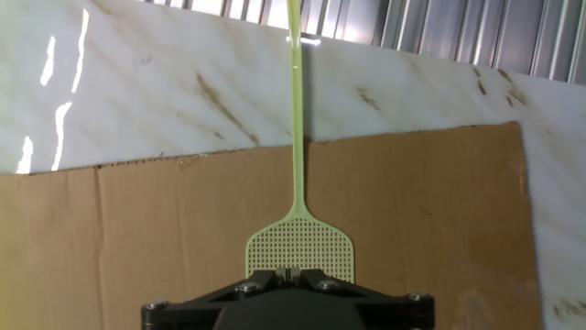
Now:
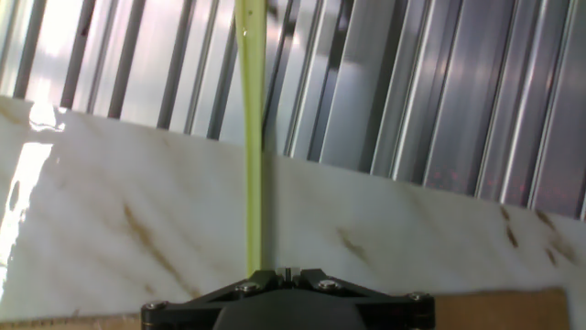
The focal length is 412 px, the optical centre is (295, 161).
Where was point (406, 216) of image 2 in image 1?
[407, 76]
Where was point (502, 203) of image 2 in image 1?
[474, 65]
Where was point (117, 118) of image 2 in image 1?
[189, 9]
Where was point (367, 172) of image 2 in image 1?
[378, 44]
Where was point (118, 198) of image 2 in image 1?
[192, 69]
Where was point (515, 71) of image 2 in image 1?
out of view
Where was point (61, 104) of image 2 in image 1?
[146, 1]
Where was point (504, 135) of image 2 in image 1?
[475, 15]
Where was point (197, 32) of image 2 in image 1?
out of view
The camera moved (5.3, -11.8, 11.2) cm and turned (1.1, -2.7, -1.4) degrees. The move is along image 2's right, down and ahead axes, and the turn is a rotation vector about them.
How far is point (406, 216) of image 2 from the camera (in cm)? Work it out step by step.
In image 1: (407, 76)
Lens distortion: small
Without the rotation = (407, 76) rotated by (-1.1, 2.7, 1.4) degrees = (430, 86)
Disparity in y = 86 - 216 = -130 px
Pixels from centre = 86 - 161 = -75 px
Depth = (focal length * move down - pixels from centre * move ahead) / disparity = (412 * (-11.8) - (-75) * 11.2) / (-130) = (-4861.6 - (-840)) / (-130) = -4021.6 / (-130) = 30.9 cm
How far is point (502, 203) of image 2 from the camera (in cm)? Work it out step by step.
In image 1: (474, 65)
Lens distortion: small
Without the rotation = (474, 65) rotated by (-1.1, 2.7, 1.4) degrees = (499, 76)
Disparity in y = 76 - 203 = -127 px
Pixels from centre = 76 - 161 = -85 px
Depth = (focal length * move down - pixels from centre * move ahead) / disparity = (412 * (-11.8) - (-85) * 11.2) / (-127) = (-4861.6 - (-952)) / (-127) = -3909.6 / (-127) = 30.8 cm
